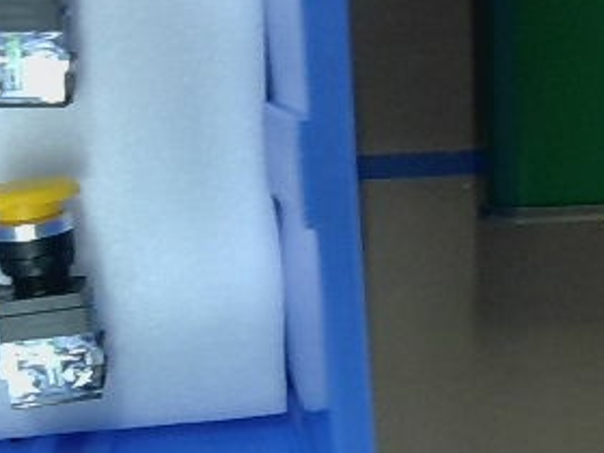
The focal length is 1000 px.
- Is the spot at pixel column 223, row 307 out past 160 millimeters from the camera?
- yes
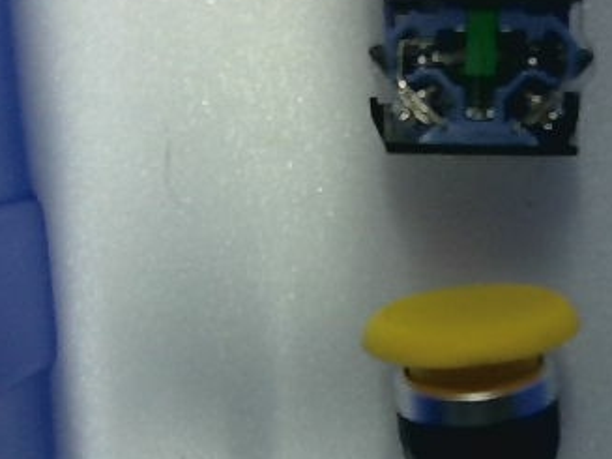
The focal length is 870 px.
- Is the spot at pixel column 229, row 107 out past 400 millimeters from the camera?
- no
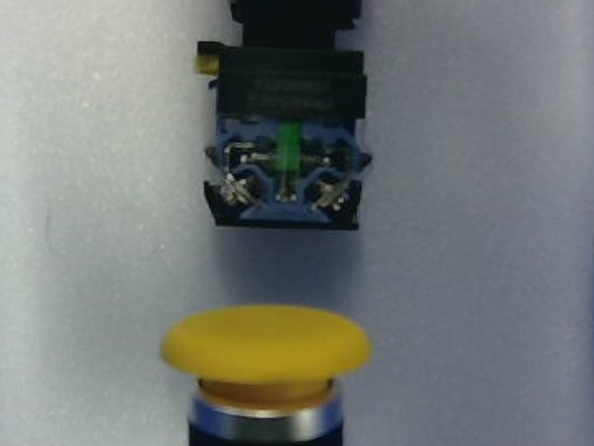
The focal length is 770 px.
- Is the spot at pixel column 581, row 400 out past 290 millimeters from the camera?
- no
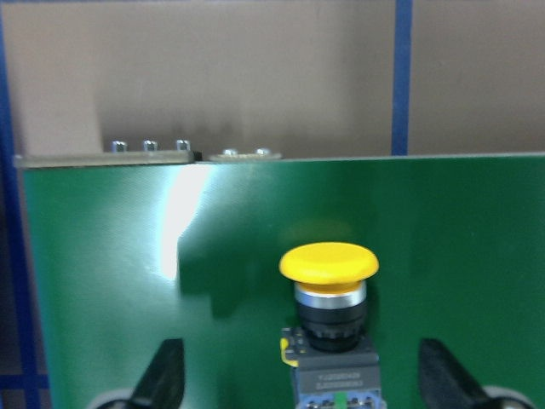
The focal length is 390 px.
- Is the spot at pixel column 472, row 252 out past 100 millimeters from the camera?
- yes
